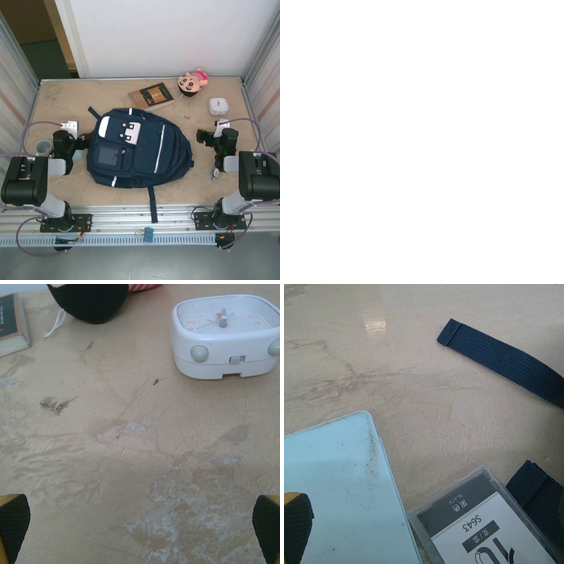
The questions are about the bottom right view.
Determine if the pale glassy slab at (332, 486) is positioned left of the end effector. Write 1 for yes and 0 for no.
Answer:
1
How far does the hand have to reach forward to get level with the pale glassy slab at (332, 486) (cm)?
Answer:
3.4cm
